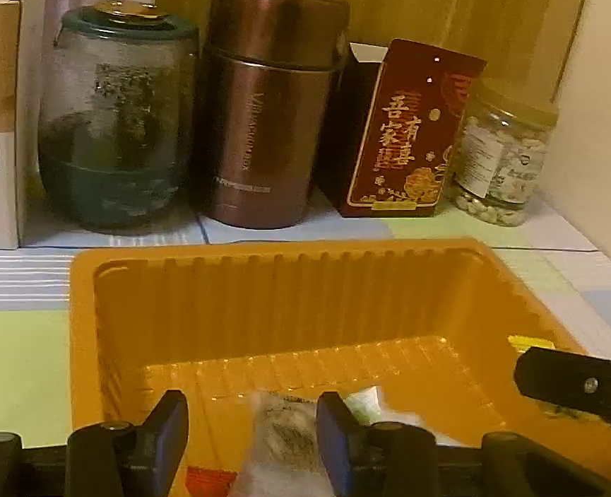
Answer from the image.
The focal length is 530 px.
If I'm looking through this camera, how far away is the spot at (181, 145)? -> 39 centimetres from the camera.
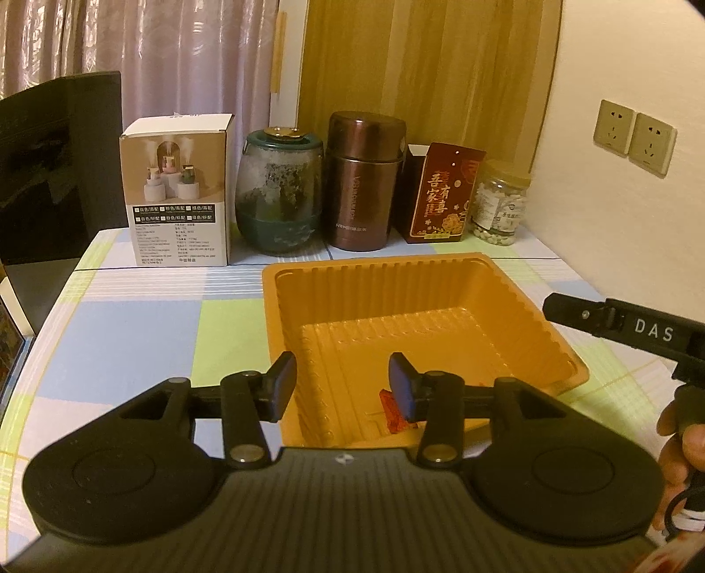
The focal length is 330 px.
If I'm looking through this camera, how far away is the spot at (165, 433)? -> 6 centimetres from the camera.
